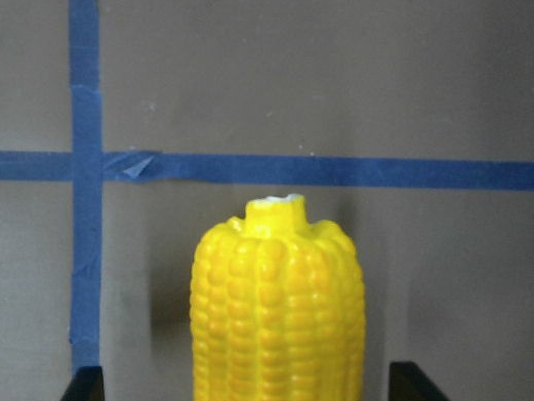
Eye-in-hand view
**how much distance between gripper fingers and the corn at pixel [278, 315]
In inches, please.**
1.9

